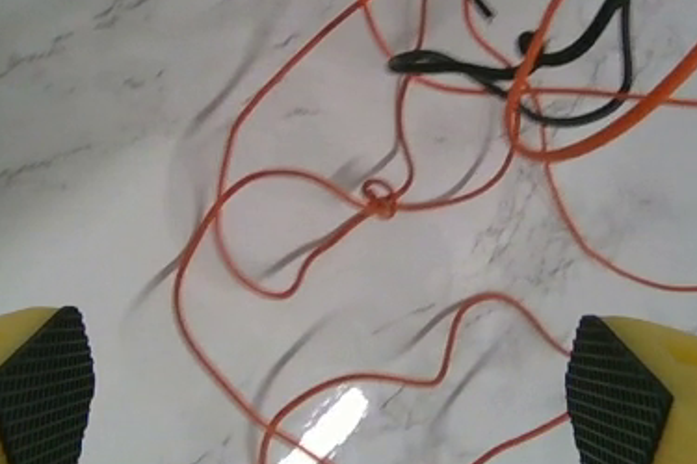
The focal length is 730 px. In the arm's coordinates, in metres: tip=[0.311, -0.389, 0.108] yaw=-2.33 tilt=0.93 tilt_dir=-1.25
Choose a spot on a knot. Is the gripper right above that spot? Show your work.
Knot: pixel (378, 193)
Going straight down, the gripper lands at: (121, 341)
Gap right in the image ≈ 0.074 m
Gap up in the image ≈ 0.044 m
Image right, in the arm's axes = (cos(yaw), sin(yaw)) = (cos(-2.33), sin(-2.33)) = (-0.688, -0.725)
Image up, in the arm's axes = (-sin(yaw), cos(yaw)) = (0.725, -0.688)
Move = gap right × image right + gap up × image up = 0.074 × (-0.688, -0.725) + 0.044 × (0.725, -0.688) = (-0.019, -0.084) m
New position = tip + move = (0.311, -0.389) + (-0.019, -0.084) = (0.292, -0.473) m
Length of the move = √((-0.019)² + (-0.084)²) = 0.086 m
Lined up (within 0.02 m)? 0.086 ≥ 0.02, so no
